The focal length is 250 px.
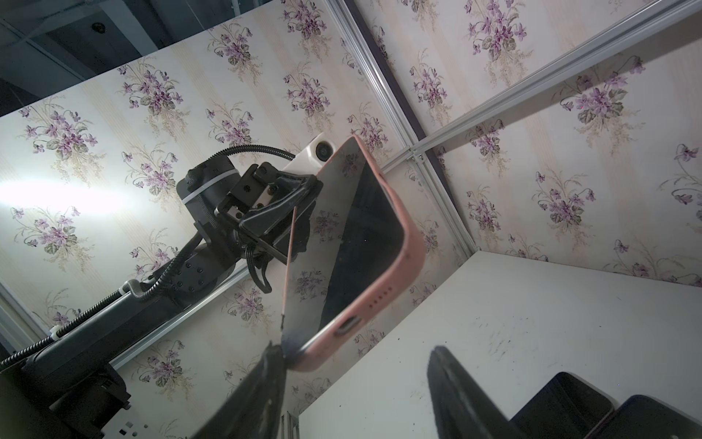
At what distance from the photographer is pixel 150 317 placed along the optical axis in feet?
0.95

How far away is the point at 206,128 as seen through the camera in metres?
0.65

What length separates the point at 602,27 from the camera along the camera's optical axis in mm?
369

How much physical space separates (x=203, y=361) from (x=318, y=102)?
0.74 m

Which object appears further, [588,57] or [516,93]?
[516,93]

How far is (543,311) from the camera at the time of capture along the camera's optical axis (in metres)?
0.50

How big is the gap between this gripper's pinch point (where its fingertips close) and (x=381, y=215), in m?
0.05

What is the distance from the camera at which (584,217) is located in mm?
510

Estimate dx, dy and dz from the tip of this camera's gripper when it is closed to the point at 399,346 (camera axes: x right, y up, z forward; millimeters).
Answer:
(117, -270, 556)

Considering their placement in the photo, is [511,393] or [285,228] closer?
[285,228]

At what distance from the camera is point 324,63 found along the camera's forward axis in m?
0.75

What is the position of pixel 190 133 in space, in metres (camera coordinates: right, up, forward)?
(-0.433, 0.204, 0.642)

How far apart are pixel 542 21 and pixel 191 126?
78.9cm

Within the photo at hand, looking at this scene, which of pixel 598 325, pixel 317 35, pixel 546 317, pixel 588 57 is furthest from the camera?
pixel 317 35

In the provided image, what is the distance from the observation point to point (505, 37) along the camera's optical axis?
0.48 metres

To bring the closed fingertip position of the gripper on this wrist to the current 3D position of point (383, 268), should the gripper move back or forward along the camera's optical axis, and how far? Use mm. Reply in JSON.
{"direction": "back", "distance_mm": 18}

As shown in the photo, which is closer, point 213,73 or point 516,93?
point 516,93

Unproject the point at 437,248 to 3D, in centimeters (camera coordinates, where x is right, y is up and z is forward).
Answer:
(28.0, -10.1, 84.7)

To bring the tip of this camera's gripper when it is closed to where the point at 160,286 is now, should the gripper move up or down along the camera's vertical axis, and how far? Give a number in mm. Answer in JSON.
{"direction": "down", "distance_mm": 25}

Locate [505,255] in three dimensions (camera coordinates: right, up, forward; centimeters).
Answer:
(43.2, -10.3, 71.2)

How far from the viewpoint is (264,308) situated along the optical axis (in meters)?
0.69

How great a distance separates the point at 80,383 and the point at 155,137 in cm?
51.3

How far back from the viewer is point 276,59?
2.324 feet

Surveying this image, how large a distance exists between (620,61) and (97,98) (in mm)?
1036

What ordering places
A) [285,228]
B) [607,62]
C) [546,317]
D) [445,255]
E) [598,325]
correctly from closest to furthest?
[285,228], [607,62], [598,325], [546,317], [445,255]

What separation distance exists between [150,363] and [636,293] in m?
1.03

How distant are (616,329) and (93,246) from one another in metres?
1.06
